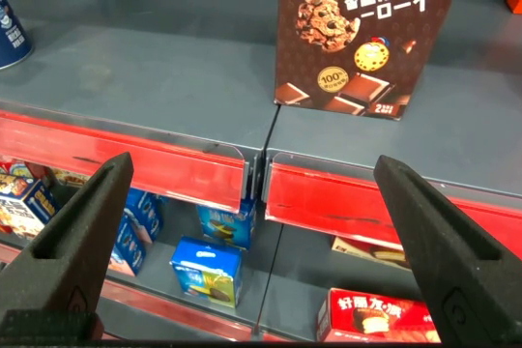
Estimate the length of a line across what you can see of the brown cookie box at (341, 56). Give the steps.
Physical size ≈ 9.2 cm
Edges: (277, 53), (426, 60)
Apparent size = √((426 − 277)² + (60 − 53)²) = 149 px
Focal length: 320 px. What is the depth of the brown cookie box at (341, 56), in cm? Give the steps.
Depth = focal length × physical size / apparent size = 320 × 9.2 / 149 = 19.8 cm
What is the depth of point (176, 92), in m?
0.265
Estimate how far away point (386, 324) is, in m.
0.410
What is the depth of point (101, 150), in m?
0.253
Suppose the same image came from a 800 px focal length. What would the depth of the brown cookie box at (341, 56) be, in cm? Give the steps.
Depth = focal length × physical size / apparent size = 800 × 9.2 / 149 = 49.4 cm
